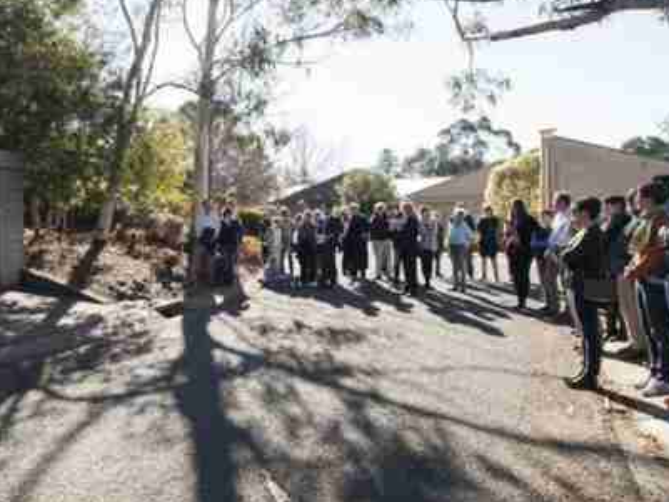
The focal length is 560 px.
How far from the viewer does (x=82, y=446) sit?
385cm

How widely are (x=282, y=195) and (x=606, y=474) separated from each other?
4635cm

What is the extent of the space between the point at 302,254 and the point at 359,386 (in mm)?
7328

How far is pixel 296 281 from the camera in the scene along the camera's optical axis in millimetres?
12950

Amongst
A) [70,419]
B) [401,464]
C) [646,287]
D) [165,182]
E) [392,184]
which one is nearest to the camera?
[401,464]

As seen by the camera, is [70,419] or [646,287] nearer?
[70,419]

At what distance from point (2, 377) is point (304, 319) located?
14.0 ft

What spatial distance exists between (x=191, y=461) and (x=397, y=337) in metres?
4.12

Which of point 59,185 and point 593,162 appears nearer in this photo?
point 59,185

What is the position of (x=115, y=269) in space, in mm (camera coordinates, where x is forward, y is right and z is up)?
(11805, -4682, -393)

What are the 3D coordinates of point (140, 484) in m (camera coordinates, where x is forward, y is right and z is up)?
(3.31, -1.16, -1.40)

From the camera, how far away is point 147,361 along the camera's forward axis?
20.2 feet

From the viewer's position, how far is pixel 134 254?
1367cm

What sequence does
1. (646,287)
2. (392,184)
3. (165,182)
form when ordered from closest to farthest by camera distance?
(646,287), (165,182), (392,184)

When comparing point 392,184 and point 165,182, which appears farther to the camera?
point 392,184

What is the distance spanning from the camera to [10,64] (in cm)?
1137

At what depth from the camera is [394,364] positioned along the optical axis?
606 cm

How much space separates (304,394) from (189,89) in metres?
9.98

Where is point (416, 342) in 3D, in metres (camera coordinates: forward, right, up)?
(7.06, 1.01, -1.15)

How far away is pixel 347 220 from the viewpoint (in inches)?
523

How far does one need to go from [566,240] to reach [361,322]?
3122 mm

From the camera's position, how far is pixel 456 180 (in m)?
40.2

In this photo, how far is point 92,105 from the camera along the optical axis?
12566 mm
